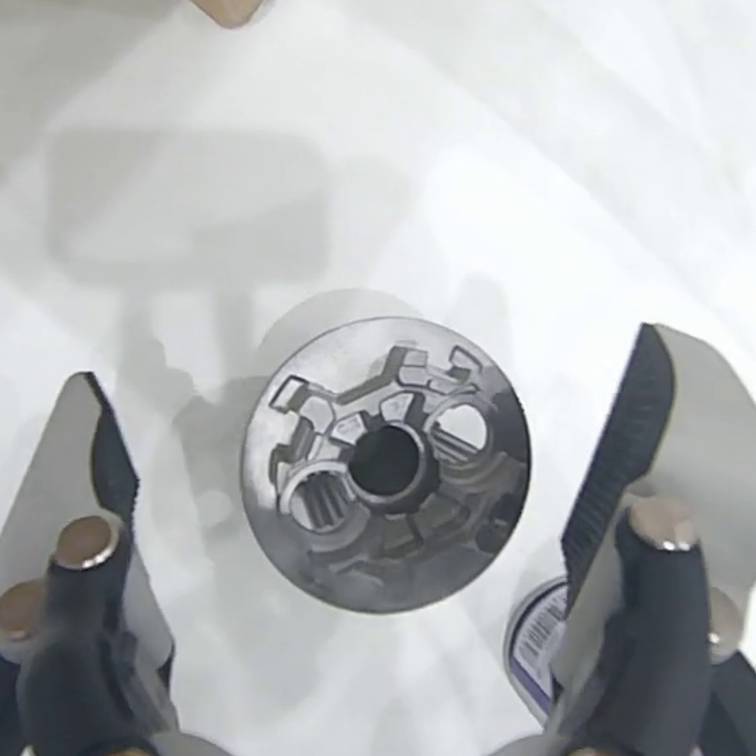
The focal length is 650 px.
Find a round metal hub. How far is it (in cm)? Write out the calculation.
Pixel: (388, 444)
Edges: (385, 319), (385, 612)
Size in pixels = 612 - 319 = 293 px
Physical size: about 5.6 cm
Distance from the camera = focal length * physical size / size in pixels = 650 * 5.6 / 293 = 12.4 cm
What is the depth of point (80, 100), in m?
0.165
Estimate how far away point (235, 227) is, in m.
0.173
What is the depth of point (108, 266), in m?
0.167
